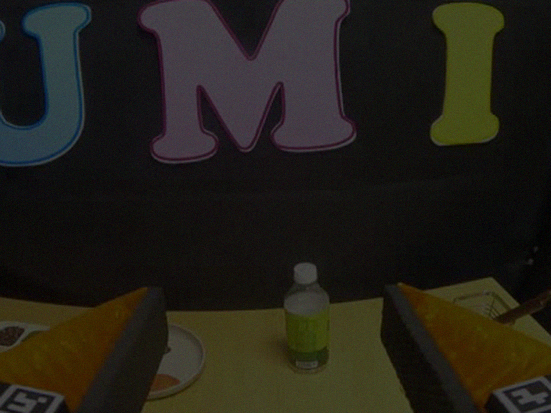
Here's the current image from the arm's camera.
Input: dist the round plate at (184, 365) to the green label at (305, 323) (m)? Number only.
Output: 0.234
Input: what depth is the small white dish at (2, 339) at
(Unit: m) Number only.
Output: 0.672
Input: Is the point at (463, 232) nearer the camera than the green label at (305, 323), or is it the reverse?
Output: green label at (305, 323)
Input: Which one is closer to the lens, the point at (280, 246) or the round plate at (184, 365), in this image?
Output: round plate at (184, 365)
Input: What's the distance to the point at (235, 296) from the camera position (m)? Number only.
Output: 0.894
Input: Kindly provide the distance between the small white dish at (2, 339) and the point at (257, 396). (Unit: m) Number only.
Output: 0.468
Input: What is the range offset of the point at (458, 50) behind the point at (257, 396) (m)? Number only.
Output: 0.125
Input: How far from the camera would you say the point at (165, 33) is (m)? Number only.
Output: 0.676
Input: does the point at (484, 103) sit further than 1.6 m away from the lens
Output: no
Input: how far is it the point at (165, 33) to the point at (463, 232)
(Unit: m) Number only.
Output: 0.750
